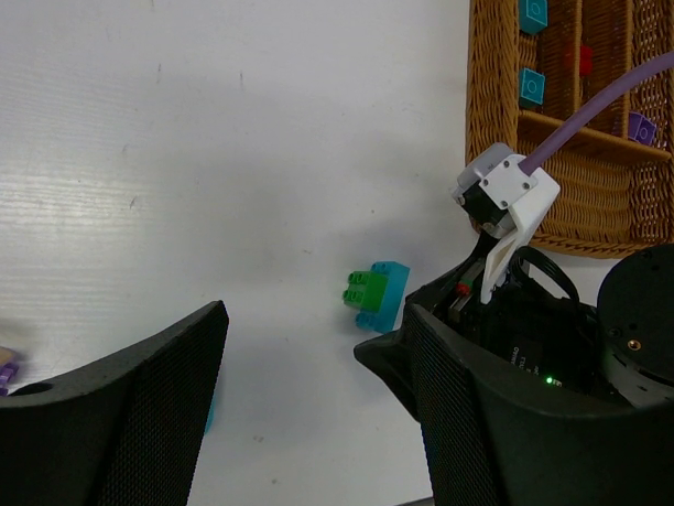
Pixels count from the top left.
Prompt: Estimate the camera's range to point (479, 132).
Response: 443 mm

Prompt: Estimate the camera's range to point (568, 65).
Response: 461 mm

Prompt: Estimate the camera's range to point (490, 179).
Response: 215 mm

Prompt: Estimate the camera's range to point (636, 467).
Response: 43 mm

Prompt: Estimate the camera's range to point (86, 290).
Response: 304 mm

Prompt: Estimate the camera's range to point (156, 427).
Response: 93 mm

